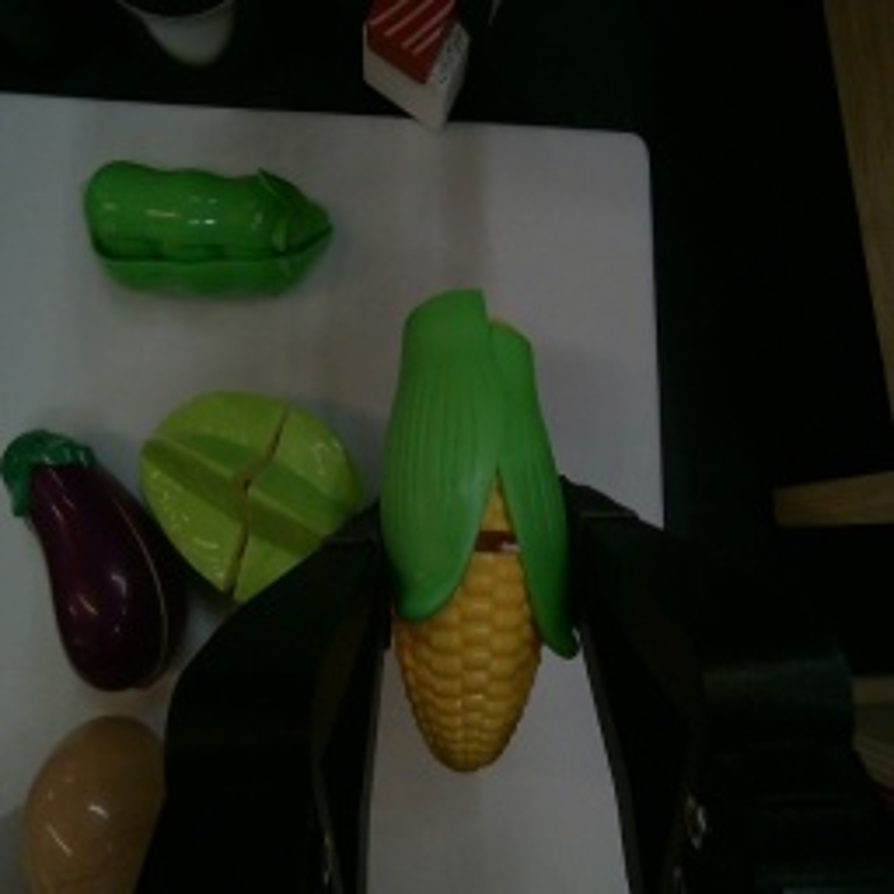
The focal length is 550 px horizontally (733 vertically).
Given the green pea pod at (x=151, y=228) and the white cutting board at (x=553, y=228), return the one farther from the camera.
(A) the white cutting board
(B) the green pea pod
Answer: (A) the white cutting board
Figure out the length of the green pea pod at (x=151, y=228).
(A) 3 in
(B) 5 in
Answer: (A) 3 in
